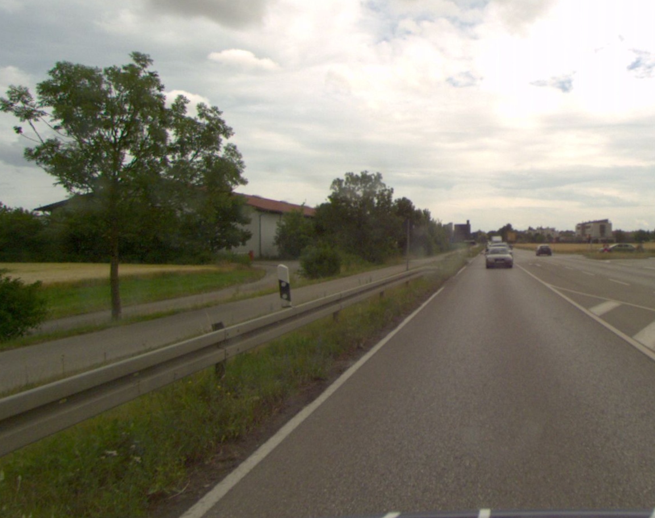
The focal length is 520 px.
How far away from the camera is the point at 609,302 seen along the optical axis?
12278 mm

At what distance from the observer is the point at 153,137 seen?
13.9m

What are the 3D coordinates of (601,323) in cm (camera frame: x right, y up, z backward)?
(547, -132, -934)

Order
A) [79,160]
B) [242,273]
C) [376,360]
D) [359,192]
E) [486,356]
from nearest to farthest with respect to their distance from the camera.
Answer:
[486,356], [376,360], [79,160], [242,273], [359,192]

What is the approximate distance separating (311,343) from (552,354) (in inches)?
146

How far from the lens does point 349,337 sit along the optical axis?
28.4ft

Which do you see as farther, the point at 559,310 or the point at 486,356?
the point at 559,310

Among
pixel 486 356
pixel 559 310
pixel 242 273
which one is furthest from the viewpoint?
pixel 242 273

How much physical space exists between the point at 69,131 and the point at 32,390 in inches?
292

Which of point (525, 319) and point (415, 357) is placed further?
point (525, 319)

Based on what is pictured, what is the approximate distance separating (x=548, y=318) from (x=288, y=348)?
5577mm

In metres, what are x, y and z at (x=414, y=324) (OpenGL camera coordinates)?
(1.95, -1.40, -10.99)

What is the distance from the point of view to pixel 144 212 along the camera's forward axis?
14692 millimetres

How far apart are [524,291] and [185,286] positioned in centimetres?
2130

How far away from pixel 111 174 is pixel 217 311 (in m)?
5.11

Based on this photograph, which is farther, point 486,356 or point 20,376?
point 20,376

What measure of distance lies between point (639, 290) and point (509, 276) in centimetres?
995

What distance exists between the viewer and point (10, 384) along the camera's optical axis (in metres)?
8.80

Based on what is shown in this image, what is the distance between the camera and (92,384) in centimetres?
823

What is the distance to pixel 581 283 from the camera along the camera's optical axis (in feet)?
59.9

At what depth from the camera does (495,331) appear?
946cm

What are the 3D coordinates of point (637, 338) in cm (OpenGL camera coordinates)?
(522, -137, -770)

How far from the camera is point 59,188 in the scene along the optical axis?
43.5ft
